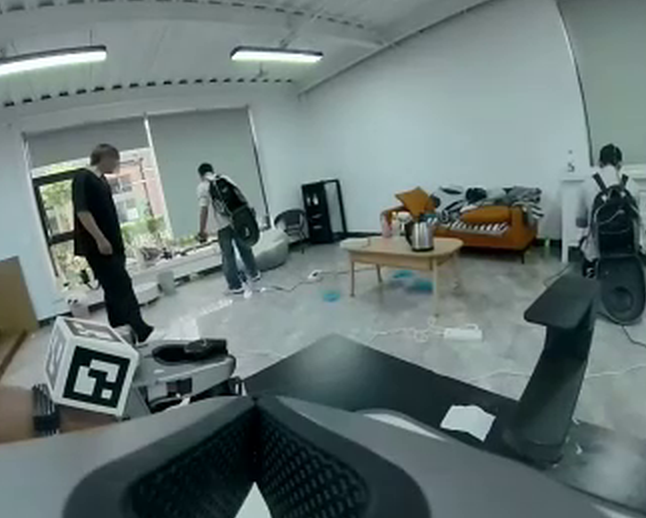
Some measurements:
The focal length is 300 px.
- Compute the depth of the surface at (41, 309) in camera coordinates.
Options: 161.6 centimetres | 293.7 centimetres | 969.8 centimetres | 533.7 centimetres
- 293.7 centimetres
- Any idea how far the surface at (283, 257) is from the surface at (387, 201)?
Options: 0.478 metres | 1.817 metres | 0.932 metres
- 1.817 metres
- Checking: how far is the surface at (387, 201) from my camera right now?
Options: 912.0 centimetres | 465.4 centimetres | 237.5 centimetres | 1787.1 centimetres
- 465.4 centimetres
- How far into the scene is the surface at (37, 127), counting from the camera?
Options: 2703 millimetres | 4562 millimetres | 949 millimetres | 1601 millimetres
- 2703 millimetres
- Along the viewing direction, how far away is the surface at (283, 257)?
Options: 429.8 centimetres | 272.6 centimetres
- 429.8 centimetres
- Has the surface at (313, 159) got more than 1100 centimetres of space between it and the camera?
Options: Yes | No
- No
